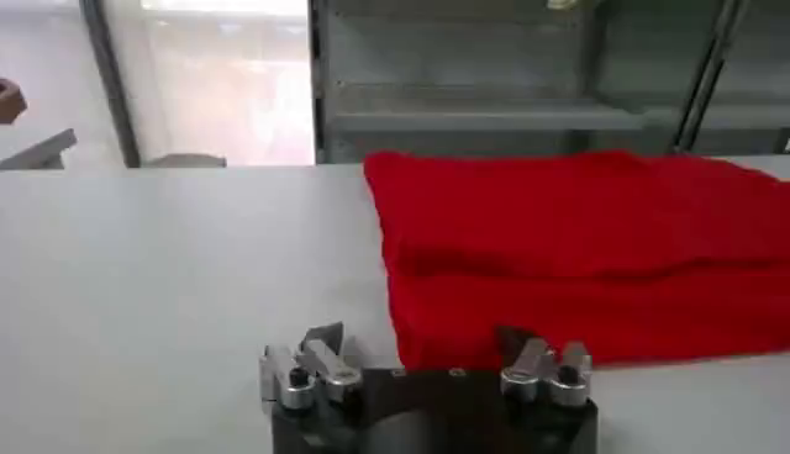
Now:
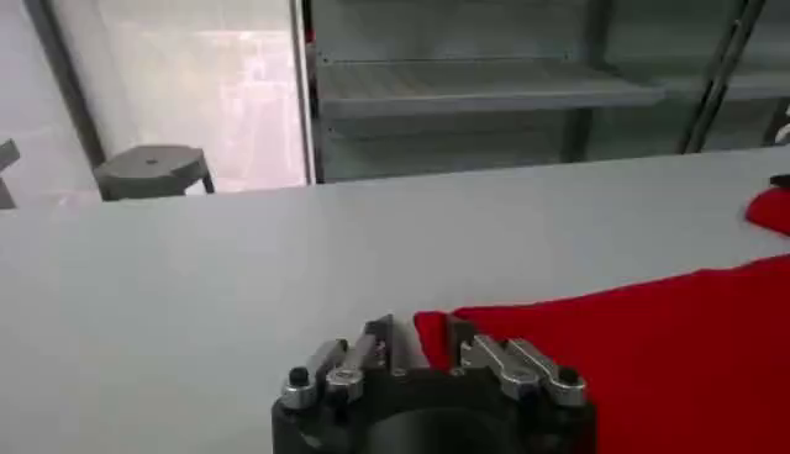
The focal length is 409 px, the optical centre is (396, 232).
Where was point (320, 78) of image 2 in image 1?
[330, 98]
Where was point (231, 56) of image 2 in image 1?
[257, 78]
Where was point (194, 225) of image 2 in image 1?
[204, 185]
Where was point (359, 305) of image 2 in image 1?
[313, 232]
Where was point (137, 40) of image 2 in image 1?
[177, 62]
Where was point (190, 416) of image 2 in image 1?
[185, 278]
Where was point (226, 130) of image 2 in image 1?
[249, 144]
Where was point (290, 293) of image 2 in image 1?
[265, 224]
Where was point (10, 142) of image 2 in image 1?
[70, 130]
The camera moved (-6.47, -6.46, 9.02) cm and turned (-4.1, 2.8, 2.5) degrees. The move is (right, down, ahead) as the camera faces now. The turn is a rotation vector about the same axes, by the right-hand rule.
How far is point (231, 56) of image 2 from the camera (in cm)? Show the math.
Same point in image 1: (257, 78)
Lens distortion: small
Corrected for the turn = (257, 78) rotated by (4.1, -2.8, -2.5) degrees = (222, 47)
Disparity in x = 222 - 231 = -9 px, too small to triangulate
Depth ≈ 126.6 cm
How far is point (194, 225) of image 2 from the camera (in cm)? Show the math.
Same point in image 1: (204, 185)
Lens distortion: small
Corrected for the turn = (204, 185) rotated by (4.1, -2.8, -2.5) degrees = (174, 163)
Disparity in y = 163 - 225 = -62 px
Pixels from centre = 163 - 232 = -69 px
Depth = (focal length * move down - pixels from centre * move ahead) / disparity = (409 * (-6.46) - (-69) * 9.02) / (-62) = (-2642.14 - (-622.38)) / (-62) = -2019.76 / (-62) = 32.6 cm
